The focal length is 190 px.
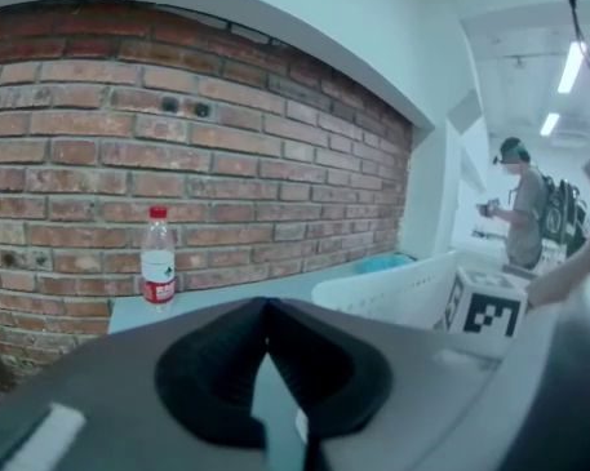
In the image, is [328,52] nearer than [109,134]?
No

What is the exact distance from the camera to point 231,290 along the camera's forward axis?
1.646 ft

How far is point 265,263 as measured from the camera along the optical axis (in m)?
0.56

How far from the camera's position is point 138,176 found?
0.31 meters

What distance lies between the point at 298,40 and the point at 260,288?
2.219 ft

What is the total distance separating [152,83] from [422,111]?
3.258 feet

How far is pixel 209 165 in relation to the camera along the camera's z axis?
392 millimetres

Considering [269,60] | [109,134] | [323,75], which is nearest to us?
[109,134]

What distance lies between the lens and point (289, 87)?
0.45 metres

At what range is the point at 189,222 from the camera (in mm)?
401

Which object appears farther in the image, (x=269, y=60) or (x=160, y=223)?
(x=269, y=60)

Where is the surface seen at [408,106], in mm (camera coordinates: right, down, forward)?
(495, -510, 662)

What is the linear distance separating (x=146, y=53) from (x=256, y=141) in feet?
1.09

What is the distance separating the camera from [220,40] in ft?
0.99

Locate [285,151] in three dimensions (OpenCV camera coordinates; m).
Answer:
(-0.020, -0.230, 0.501)

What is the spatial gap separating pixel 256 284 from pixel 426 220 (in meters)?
0.93

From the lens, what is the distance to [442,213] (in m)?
0.91

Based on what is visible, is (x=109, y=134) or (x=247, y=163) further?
(x=247, y=163)

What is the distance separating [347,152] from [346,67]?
284 mm

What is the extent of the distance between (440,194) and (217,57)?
1.11m

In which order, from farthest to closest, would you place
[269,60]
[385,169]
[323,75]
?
[385,169], [323,75], [269,60]

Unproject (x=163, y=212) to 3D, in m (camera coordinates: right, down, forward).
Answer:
(-0.239, -0.037, 0.303)

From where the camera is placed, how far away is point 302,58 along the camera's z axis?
0.44 meters
